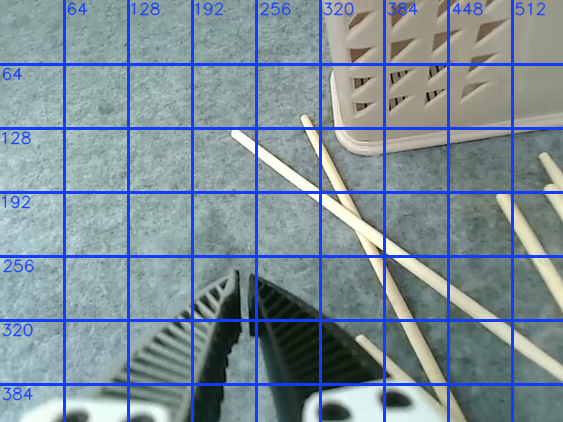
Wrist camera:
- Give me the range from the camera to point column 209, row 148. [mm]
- 231 millimetres
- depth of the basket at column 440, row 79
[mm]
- 162 millimetres
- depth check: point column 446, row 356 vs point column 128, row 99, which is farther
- point column 128, row 99
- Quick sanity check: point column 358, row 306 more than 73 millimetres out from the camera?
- yes
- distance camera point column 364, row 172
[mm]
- 199 millimetres
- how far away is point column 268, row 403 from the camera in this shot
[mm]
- 161 millimetres
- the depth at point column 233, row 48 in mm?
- 266 millimetres
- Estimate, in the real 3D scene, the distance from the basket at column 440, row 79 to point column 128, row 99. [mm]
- 200 millimetres
